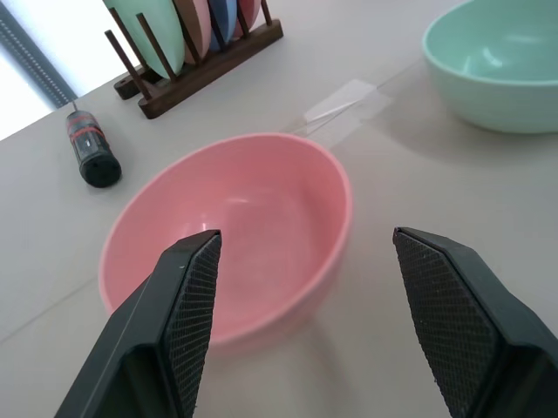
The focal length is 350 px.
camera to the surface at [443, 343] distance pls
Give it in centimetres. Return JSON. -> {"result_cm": 7.4}
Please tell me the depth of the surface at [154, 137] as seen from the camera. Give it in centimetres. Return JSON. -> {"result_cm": 41.2}
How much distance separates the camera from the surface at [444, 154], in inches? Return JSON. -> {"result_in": 9.6}
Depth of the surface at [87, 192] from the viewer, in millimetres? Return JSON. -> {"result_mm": 374}
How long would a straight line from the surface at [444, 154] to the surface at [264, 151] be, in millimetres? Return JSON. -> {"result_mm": 128}
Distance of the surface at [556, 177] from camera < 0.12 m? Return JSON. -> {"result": false}
